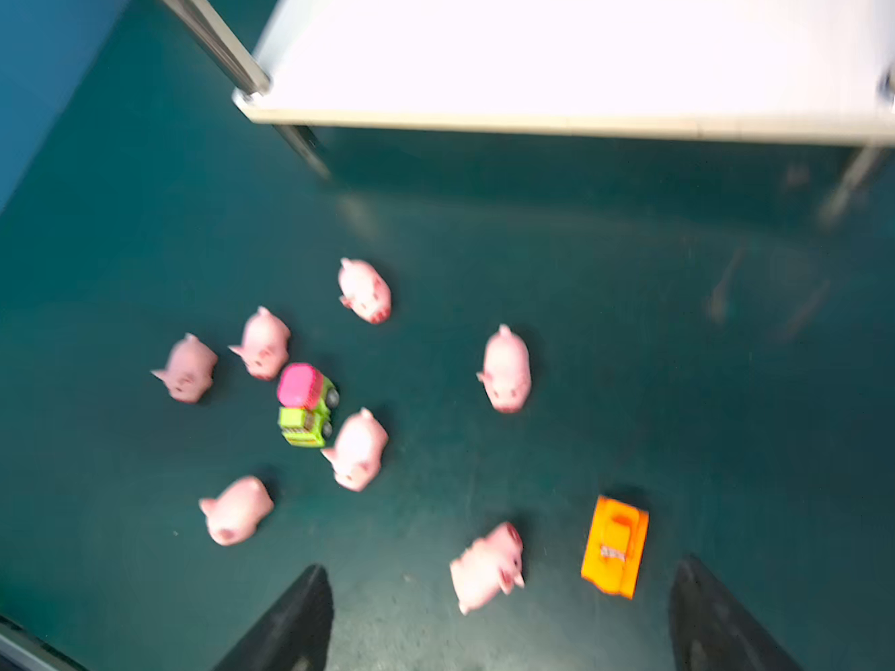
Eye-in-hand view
To keep a napkin apart from the orange vehicle, which side of the photo, left or right, should it be placed on?
left
Want the orange vehicle farther from the image centre? Push it from which side, left or right?
left
